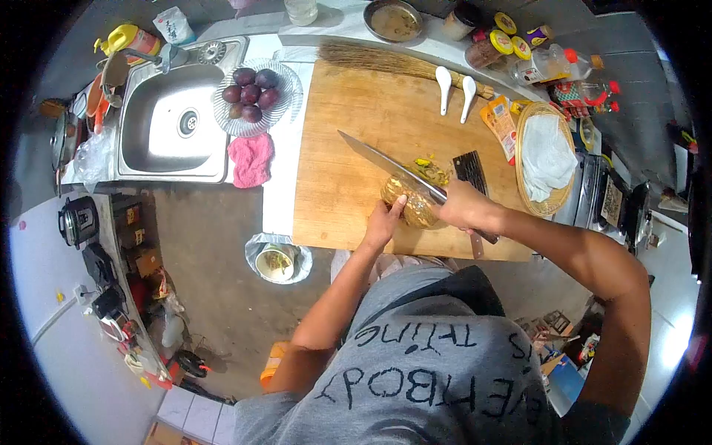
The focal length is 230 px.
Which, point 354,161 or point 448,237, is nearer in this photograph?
point 354,161

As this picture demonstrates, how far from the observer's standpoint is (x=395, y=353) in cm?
17.4

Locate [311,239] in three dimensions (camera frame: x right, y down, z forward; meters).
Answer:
(-0.115, 0.040, 0.546)

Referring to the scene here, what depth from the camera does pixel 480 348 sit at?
0.515 feet

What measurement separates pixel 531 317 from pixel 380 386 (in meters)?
2.73

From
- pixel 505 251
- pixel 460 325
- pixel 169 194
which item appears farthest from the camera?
pixel 169 194

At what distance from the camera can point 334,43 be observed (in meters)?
0.39

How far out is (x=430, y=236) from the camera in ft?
1.85

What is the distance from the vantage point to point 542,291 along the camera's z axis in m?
1.67

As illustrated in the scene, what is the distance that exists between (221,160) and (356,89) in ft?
1.24

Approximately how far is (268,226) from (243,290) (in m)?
1.14

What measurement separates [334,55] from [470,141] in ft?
1.28

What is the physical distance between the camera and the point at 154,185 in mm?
1108

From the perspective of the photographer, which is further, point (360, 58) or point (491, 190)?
point (491, 190)

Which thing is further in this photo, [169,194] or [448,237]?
[169,194]

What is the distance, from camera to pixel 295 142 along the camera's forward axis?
48.7cm

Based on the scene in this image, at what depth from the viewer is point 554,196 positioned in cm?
51.1

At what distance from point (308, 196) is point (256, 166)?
5.85 inches

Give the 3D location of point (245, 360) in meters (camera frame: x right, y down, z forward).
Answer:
(-0.993, 1.199, 1.548)

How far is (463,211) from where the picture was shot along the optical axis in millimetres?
277

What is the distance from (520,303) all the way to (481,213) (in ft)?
7.29

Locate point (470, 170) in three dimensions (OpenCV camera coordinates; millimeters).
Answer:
(285, -134, 521)

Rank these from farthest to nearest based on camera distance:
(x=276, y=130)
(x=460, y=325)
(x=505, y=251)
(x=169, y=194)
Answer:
1. (x=169, y=194)
2. (x=505, y=251)
3. (x=276, y=130)
4. (x=460, y=325)
